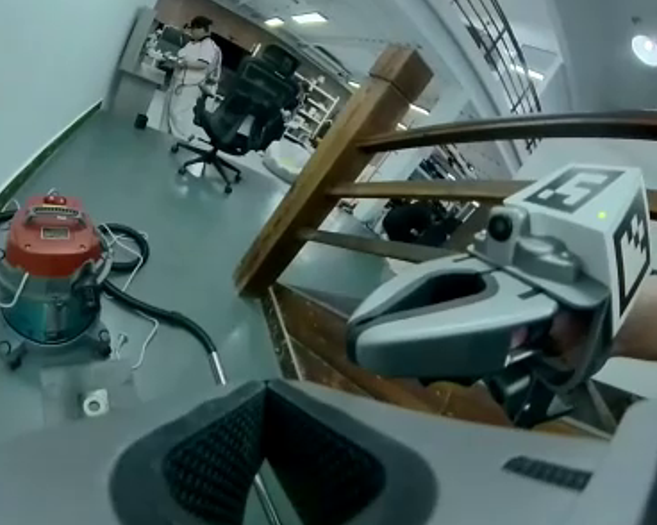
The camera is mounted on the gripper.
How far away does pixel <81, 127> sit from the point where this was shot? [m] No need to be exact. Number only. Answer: 1.35
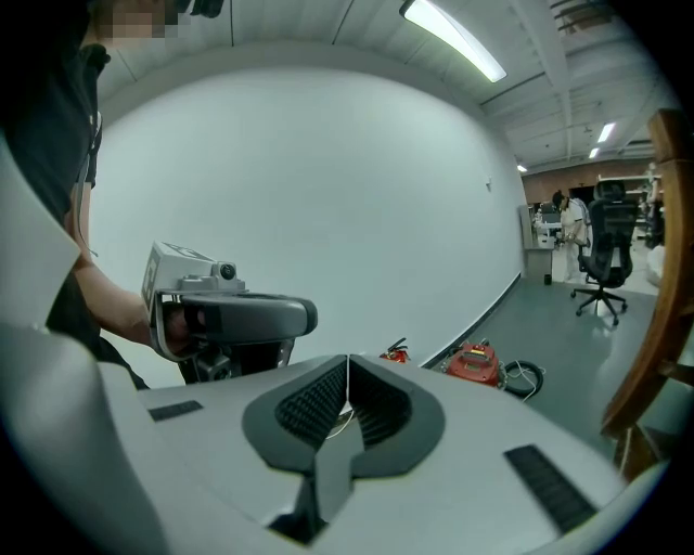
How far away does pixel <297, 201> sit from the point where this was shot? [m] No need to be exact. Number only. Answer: 0.65
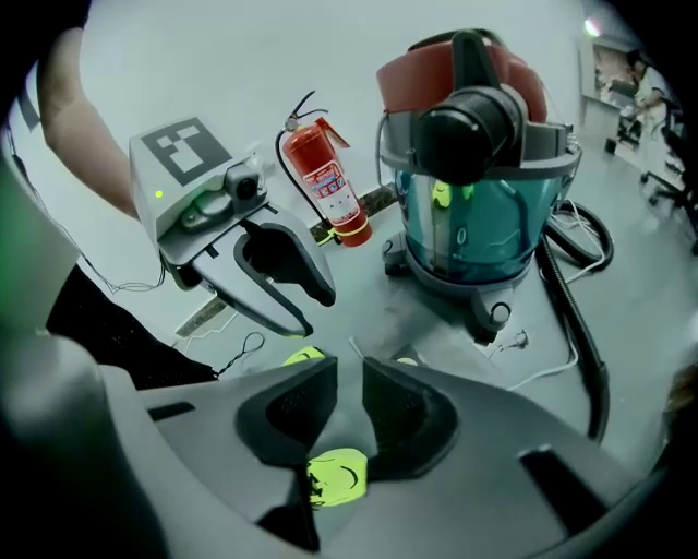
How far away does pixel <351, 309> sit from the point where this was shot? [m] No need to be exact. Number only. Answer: 0.47
